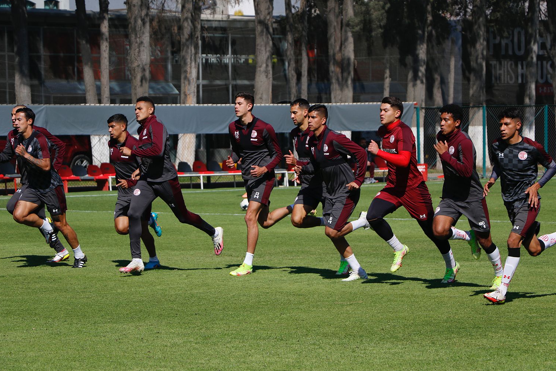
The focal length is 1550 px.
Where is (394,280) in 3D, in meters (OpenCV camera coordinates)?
(1.37, 1.11, 18.15)

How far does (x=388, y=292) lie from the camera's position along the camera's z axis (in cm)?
1654

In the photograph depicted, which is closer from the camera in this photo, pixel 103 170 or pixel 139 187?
pixel 139 187

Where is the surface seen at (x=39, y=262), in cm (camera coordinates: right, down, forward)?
(-333, 108, 2168)

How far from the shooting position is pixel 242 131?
20141 millimetres

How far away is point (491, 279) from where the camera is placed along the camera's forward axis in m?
18.1

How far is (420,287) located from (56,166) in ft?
20.1

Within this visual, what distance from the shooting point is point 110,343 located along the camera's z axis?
40.7 ft

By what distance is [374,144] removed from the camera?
1611cm

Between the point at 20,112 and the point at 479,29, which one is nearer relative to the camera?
the point at 20,112

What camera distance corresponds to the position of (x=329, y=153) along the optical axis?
734 inches

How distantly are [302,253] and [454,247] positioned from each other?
98.1 inches

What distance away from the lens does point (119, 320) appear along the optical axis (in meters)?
14.0

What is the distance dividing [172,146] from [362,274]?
1815 inches

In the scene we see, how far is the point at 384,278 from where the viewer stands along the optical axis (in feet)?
60.4

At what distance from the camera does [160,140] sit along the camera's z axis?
746 inches

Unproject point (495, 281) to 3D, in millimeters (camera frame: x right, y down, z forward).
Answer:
(2216, 975, 15808)

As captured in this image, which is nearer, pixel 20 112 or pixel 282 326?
pixel 282 326

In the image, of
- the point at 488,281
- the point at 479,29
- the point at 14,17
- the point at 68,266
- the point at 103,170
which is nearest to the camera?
the point at 488,281

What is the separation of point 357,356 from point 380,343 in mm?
751

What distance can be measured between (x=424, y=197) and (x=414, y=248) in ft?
22.6

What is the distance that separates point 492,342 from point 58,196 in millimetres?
10019

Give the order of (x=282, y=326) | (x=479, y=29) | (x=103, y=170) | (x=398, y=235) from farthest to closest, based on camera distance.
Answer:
(x=479, y=29) > (x=103, y=170) > (x=398, y=235) > (x=282, y=326)
